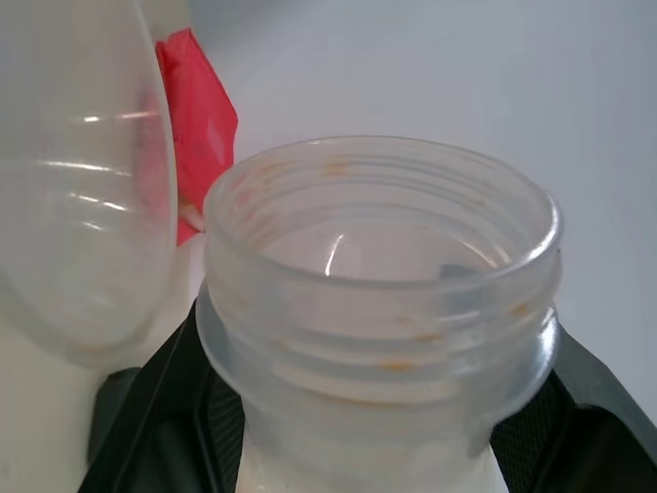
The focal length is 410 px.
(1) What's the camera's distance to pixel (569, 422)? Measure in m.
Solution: about 0.062 m
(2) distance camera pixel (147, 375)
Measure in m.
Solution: about 0.062 m
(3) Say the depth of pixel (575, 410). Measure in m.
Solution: about 0.061 m
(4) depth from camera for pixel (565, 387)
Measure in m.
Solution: about 0.063 m
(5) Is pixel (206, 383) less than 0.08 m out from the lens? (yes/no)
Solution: yes
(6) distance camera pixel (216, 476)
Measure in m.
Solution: about 0.065 m
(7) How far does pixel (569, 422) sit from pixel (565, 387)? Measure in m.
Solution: about 0.005 m
